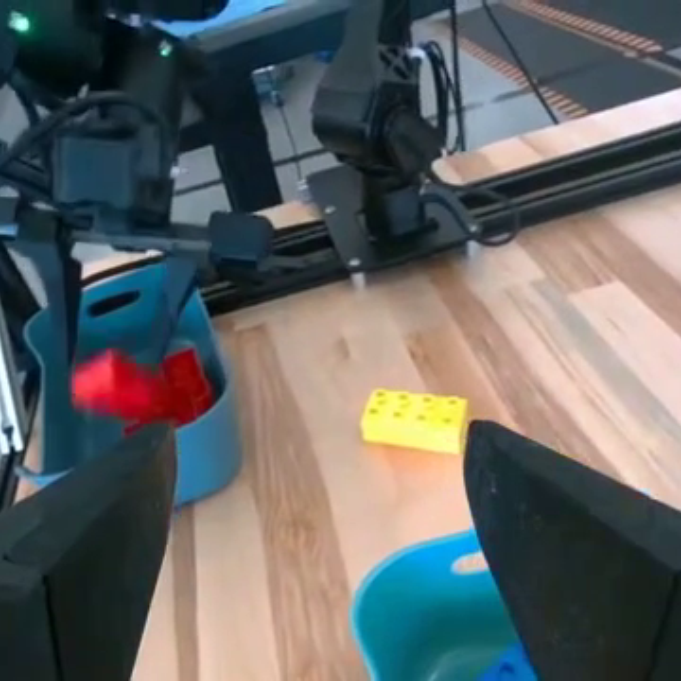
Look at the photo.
required lateral move for the yellow block = right
the blue bin at (x=120, y=301) from gripper fingertips (centimeters) = 44.4
jaw tips to the yellow block forward along the approach axis (centimeters) = 26.1
